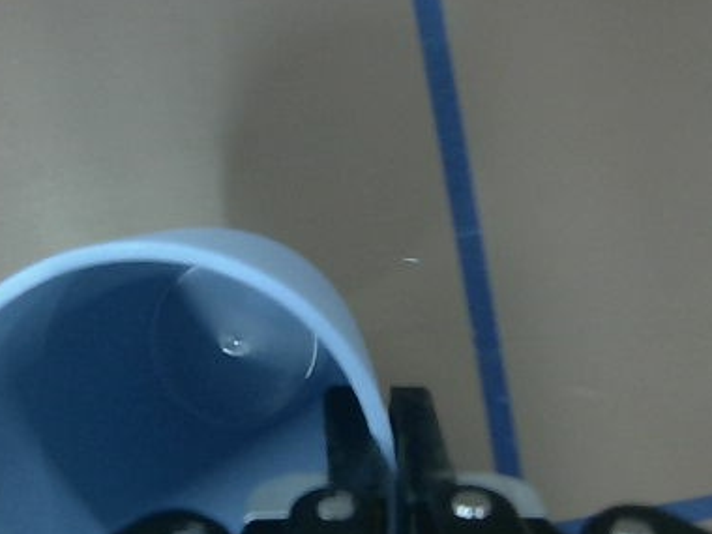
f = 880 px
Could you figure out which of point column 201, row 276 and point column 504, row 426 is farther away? Looks like point column 504, row 426.
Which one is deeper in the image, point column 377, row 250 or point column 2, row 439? Point column 377, row 250 is more distant.
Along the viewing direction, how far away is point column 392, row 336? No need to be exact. That's 331 millimetres.
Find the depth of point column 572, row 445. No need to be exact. 344 millimetres.
